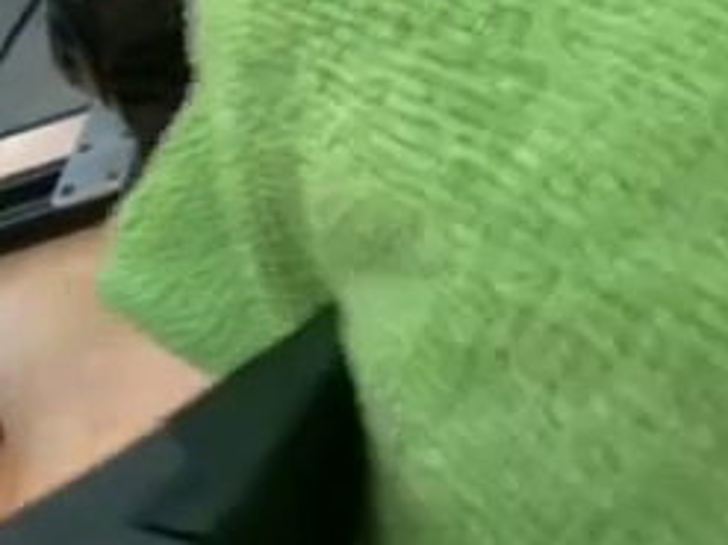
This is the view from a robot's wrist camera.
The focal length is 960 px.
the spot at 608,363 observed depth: 7 centimeters.
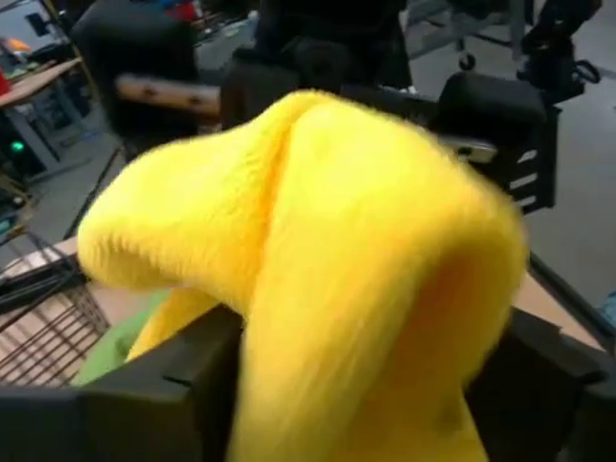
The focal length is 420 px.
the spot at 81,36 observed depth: 15 centimeters.
